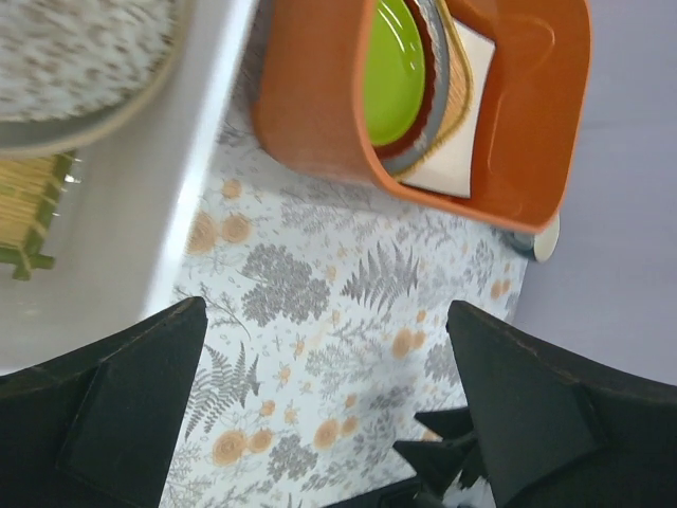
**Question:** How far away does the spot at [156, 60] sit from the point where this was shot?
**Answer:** 20.6 cm

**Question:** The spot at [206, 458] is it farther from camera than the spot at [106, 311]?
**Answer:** yes

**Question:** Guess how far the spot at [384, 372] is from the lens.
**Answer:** 60.9 cm

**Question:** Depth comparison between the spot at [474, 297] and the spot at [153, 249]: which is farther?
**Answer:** the spot at [474, 297]

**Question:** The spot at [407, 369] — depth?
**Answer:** 64.6 cm

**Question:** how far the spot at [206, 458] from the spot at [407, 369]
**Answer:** 33.1 cm

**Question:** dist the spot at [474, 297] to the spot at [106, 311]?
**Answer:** 65.5 cm

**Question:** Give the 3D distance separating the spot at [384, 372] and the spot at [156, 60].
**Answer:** 51.1 cm

